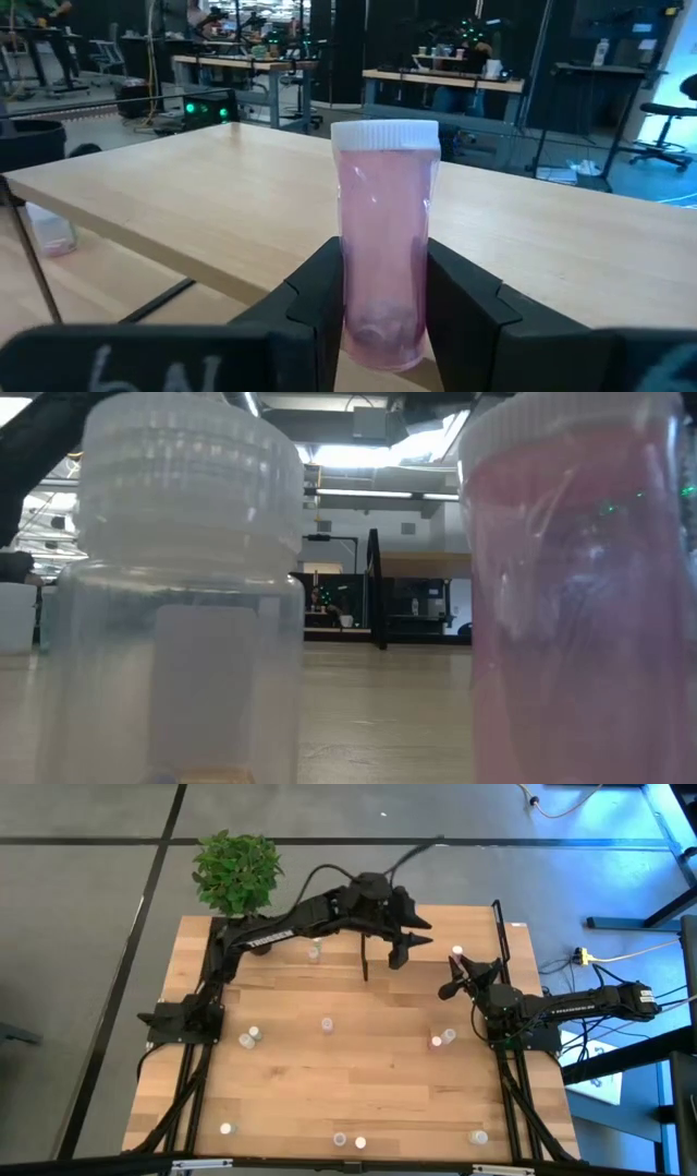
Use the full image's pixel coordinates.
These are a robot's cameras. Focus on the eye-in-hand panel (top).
What width must the gripper clear to close on the pink bottle at (383,256)? In centimetres, please. Leave out the unit.
=> 2
What's the real length of the pink bottle at (383,256), longest dimension? In centimetres, please. Leave out the unit.
=> 6
What distance is the pink bottle at (383,256) from the camera at? In centimetres, please. Leave out the unit.
=> 8
